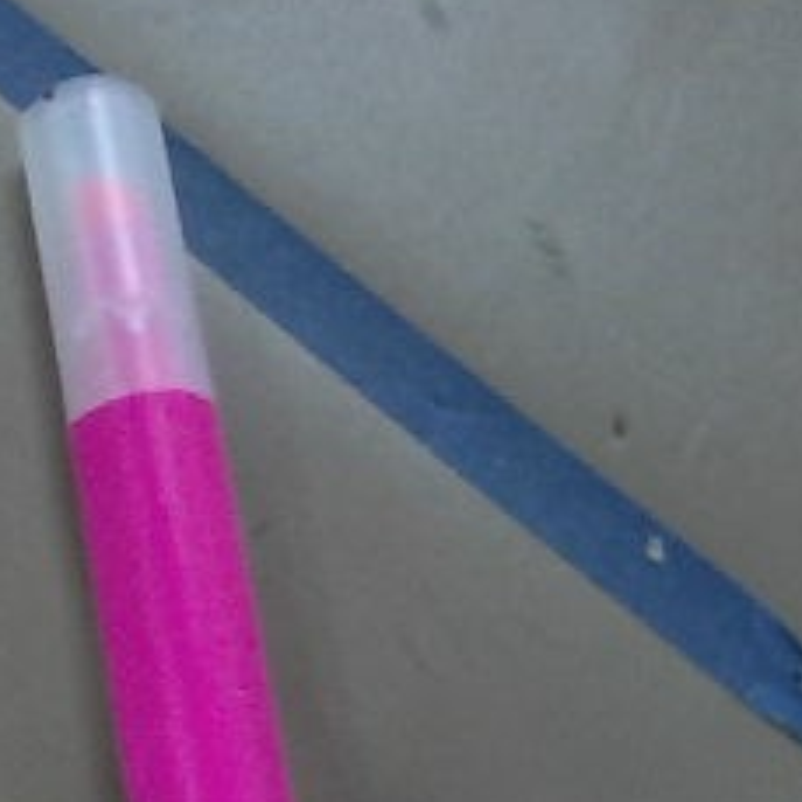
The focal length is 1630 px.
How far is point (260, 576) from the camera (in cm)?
17.1
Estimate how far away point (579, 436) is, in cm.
17.7
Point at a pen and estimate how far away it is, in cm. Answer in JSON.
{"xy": [190, 688], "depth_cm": 15.5}
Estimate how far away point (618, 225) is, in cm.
18.5
